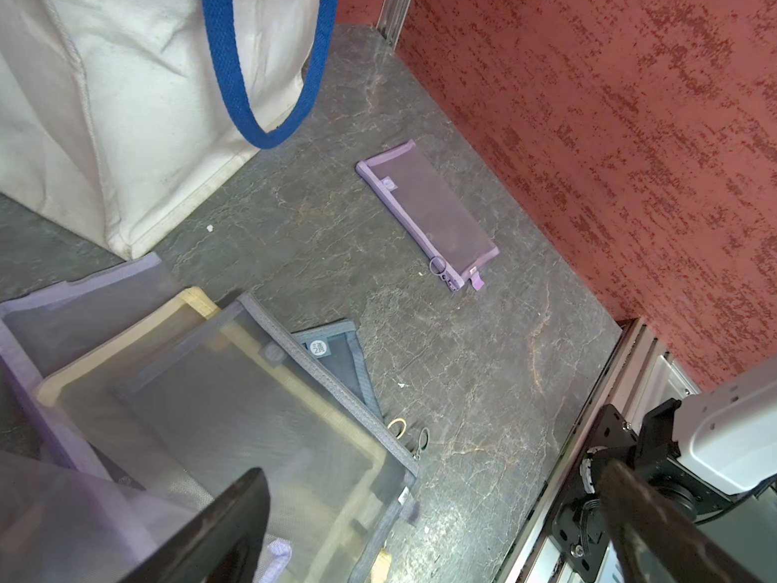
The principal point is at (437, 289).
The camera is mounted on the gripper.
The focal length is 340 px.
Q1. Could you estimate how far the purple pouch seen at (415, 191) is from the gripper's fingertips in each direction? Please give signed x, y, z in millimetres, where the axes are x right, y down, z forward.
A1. (-31, -185, 394)

